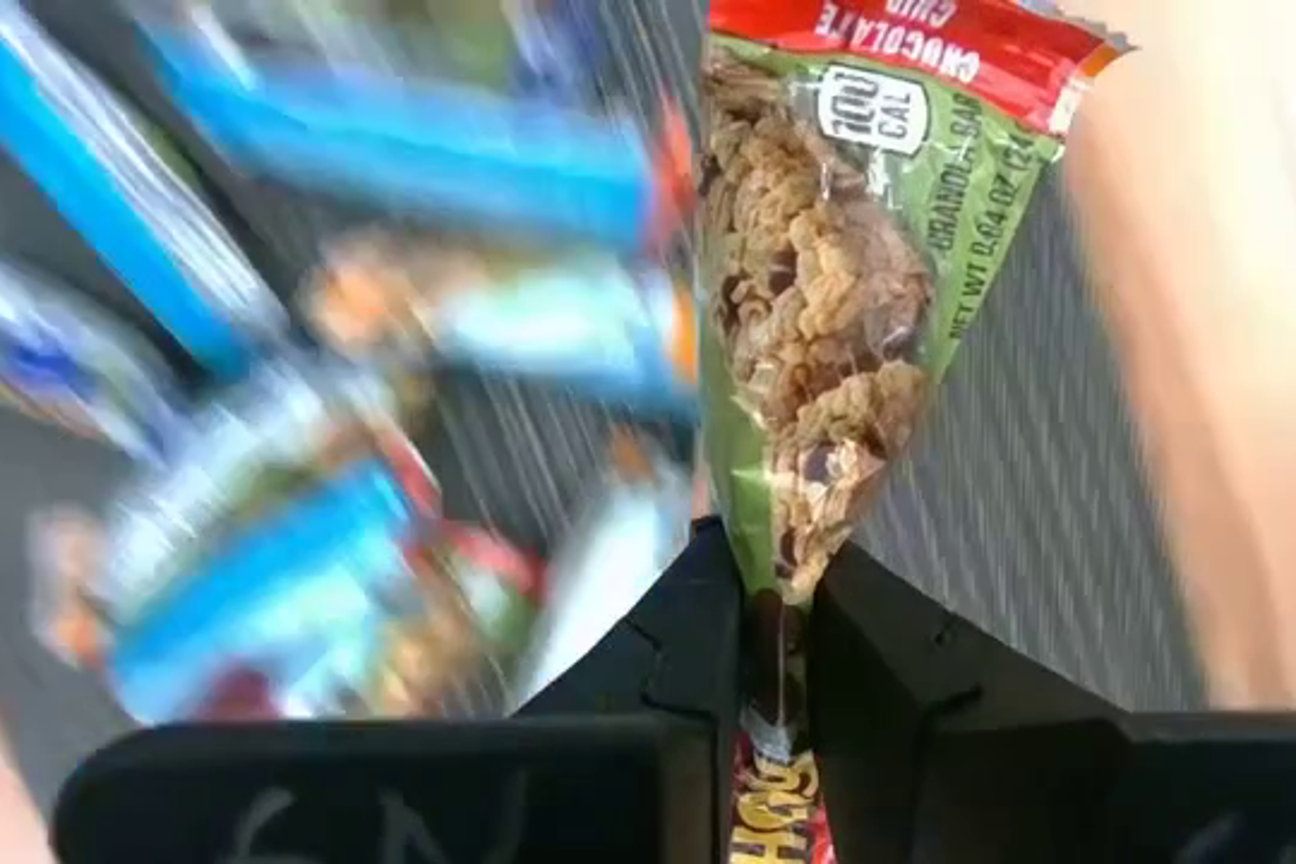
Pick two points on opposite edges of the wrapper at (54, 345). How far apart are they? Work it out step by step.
True size ≈ 3.3 cm
Edges: (28, 411), (74, 298)
Apparent size = √((74 - 28)² + (411 - 298)²) = 122 px
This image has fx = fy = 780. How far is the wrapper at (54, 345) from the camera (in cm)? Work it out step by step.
Depth = focal length × true size / apparent size = 780 × 3.3 / 122 = 21.1 cm
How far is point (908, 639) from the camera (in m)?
0.071
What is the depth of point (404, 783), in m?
0.033
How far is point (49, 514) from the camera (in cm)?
23.4
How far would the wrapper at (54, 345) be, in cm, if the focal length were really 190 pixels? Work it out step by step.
Depth = focal length × true size / apparent size = 190 × 3.3 / 122 = 5.1 cm
